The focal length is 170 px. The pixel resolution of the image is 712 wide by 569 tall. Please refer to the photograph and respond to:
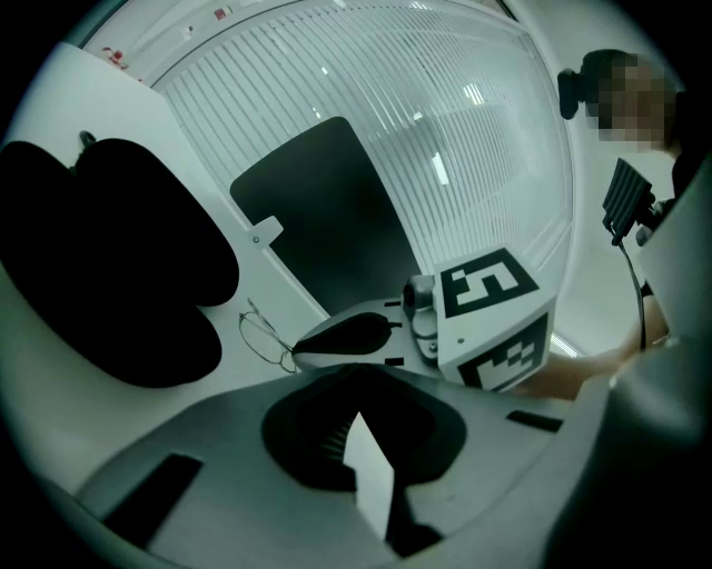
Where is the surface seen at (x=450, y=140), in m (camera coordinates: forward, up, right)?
(0.301, 0.347, 0.227)

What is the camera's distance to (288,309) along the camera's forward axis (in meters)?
0.24

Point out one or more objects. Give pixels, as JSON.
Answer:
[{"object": "glasses", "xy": [264, 337]}]

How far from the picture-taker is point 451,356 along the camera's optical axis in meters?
0.06

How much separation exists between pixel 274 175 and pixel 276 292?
7.38 inches

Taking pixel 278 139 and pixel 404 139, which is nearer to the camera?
pixel 278 139

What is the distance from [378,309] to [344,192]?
21.5cm

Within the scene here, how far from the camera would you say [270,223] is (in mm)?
253

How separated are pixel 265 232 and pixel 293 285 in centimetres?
10.9

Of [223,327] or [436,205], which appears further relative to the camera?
[436,205]

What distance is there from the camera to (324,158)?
0.23m

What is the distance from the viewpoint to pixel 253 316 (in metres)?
0.16

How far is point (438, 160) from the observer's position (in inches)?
12.61

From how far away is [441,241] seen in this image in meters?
0.41

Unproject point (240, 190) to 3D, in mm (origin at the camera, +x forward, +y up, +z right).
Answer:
(219, 150, -185)

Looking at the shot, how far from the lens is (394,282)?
37.1 centimetres

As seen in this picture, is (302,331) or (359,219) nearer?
(302,331)

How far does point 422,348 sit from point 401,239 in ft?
0.89
